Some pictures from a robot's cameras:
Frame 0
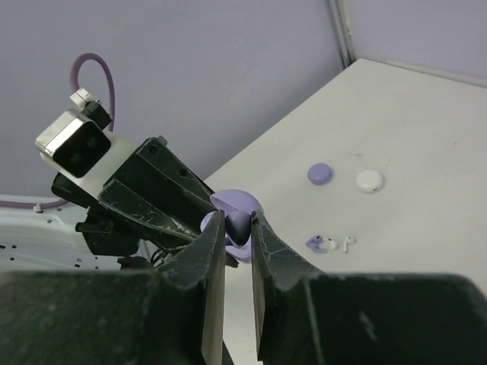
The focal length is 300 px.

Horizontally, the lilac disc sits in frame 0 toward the right.
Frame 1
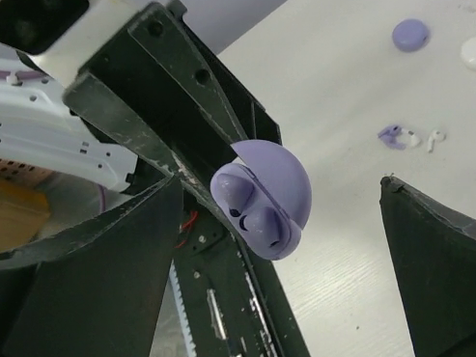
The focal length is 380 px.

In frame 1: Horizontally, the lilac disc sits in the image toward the right.
